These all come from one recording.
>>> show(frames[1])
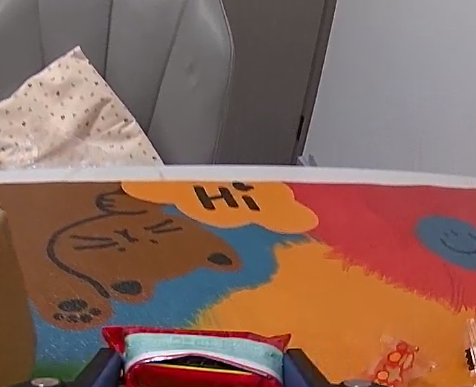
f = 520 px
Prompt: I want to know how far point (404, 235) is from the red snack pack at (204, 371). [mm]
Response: 340 mm.

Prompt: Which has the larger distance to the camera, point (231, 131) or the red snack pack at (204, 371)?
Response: Point (231, 131).

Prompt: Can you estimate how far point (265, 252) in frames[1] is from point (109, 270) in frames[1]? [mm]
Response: 115 mm.

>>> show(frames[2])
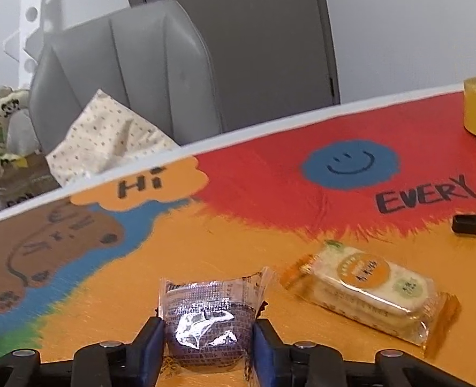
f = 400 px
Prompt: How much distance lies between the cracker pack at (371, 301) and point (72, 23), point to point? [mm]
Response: 1784 mm.

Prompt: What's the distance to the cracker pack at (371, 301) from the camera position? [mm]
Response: 206 mm.

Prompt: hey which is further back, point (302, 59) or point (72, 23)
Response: Point (302, 59).

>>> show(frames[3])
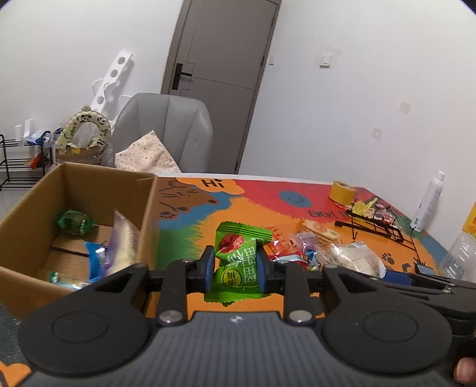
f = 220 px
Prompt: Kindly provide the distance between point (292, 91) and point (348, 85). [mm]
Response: 522 mm.

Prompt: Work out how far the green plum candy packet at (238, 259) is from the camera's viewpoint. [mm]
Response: 135 mm.

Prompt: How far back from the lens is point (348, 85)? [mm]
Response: 991 mm.

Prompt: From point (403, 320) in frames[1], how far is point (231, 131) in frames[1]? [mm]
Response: 1753 mm.

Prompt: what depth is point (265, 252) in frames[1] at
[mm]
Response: 377 mm.

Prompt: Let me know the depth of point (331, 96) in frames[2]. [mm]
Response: 1975 mm.

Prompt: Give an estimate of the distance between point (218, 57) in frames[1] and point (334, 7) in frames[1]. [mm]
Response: 1191 mm.

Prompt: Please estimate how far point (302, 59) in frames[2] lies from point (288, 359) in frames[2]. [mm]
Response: 1919 mm.

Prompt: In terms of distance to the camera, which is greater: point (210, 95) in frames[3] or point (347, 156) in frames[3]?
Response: Point (210, 95) in frames[3].

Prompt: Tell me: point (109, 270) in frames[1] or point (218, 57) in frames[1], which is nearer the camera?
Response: Point (109, 270) in frames[1].

